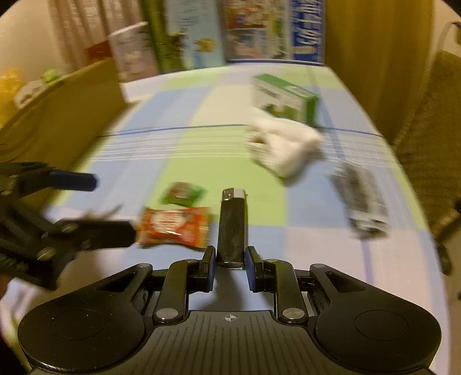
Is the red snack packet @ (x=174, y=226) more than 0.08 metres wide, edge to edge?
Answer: nope
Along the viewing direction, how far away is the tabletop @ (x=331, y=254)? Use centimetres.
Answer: 16.6 centimetres
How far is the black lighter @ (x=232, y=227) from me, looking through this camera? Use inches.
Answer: 6.2 inches
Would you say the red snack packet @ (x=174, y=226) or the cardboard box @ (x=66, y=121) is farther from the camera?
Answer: the cardboard box
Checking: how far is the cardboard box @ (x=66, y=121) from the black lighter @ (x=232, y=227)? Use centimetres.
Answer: 33.8 centimetres
